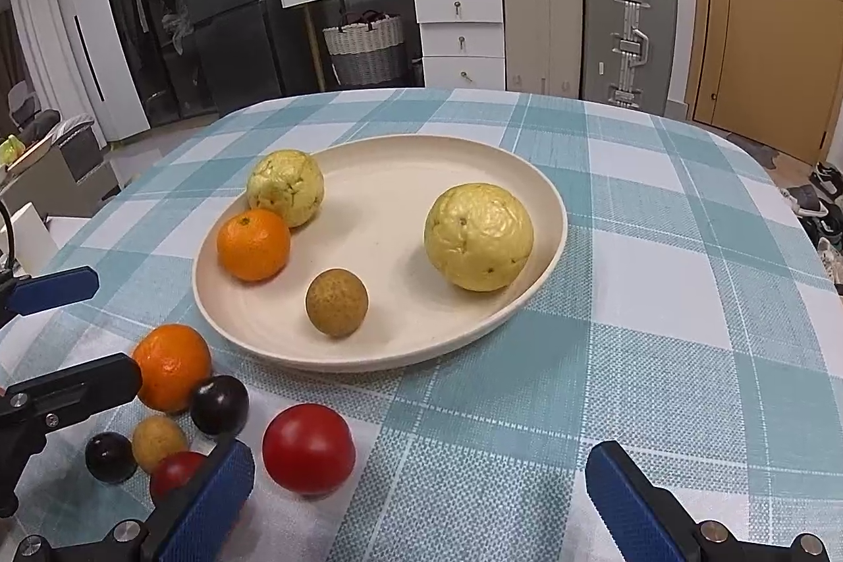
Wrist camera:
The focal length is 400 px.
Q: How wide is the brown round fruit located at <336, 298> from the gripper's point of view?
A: 1.1 inches
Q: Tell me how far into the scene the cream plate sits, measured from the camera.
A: 10.7 inches
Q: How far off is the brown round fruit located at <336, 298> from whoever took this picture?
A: 6.6 inches
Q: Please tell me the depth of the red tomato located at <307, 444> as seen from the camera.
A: 4.9 inches
